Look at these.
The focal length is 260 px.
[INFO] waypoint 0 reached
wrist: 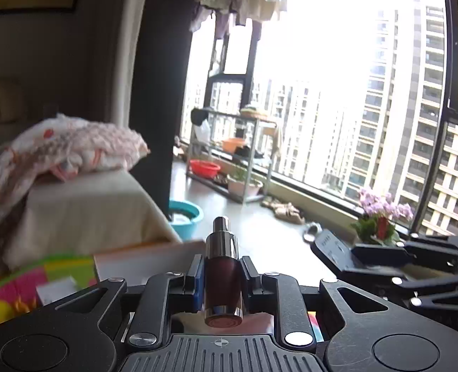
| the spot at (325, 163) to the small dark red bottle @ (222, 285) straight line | 2.4 m. |
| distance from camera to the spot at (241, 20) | 1.6 m. |
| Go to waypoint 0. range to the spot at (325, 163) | 2.3 m. |
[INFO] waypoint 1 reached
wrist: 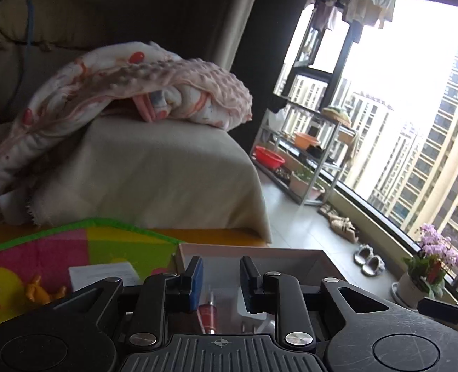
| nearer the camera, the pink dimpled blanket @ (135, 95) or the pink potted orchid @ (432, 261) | The pink dimpled blanket. |
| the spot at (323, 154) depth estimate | 2.0 m. |
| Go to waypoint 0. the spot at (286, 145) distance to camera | 2.5 m. |
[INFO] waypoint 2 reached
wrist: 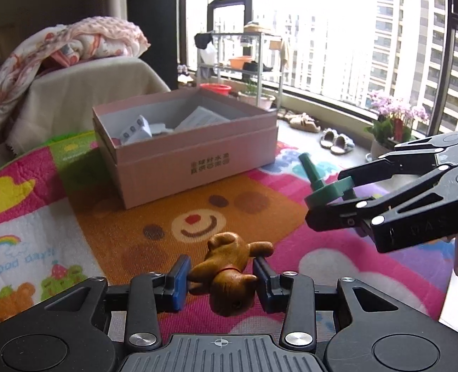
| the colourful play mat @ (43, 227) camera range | 0.2 m. |
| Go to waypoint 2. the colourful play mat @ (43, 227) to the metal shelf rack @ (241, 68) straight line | 2.3 m. |
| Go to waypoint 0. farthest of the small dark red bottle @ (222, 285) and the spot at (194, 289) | The small dark red bottle @ (222, 285). |
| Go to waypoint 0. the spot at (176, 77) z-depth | 1.0 m. |
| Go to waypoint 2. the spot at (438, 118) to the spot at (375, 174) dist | 1.9 m. |
